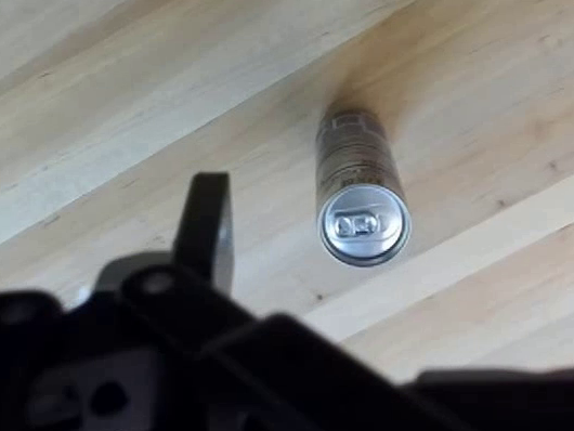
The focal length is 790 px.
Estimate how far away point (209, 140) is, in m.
0.546
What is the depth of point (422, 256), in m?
0.568
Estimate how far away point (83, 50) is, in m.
0.529
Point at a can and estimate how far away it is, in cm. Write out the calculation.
Location: (361, 207)
Opposite edges: (318, 200), (398, 176)
Apparent span = √((398 - 318)² + (200 - 176)²) = 84 px
Real span ≈ 4.7 cm
Distance from the camera = focal length × real span / apparent span = 790 × 4.7 / 84 = 44.2 cm
